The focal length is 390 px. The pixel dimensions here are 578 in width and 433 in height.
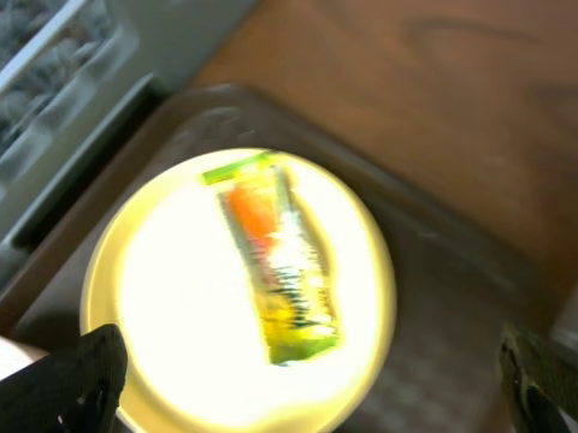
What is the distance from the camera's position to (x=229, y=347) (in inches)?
9.61

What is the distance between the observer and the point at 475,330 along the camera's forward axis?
23.4cm

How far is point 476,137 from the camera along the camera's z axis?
0.881 feet

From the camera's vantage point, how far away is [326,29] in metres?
0.305

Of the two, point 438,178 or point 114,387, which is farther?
point 438,178

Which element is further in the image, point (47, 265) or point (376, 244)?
point (47, 265)

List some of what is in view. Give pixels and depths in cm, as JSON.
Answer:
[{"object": "crinkly wrapper", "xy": [281, 260], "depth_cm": 24.5}, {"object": "yellow plate", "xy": [151, 300], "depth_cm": 25.7}]

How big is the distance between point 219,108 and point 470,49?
0.633 ft

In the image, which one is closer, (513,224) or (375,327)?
(375,327)

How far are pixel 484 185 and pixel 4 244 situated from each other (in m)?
0.312

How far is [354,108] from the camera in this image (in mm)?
284

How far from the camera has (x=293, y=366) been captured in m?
0.236

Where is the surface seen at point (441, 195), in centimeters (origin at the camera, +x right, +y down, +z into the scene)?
(10.3, -1.4, 26.0)

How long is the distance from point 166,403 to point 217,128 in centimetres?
18.5

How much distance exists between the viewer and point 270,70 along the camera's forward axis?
300 millimetres

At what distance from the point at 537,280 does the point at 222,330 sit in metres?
0.201

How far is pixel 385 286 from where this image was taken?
0.751 feet

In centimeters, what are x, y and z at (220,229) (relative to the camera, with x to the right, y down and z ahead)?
(-4.5, 0.8, 26.3)
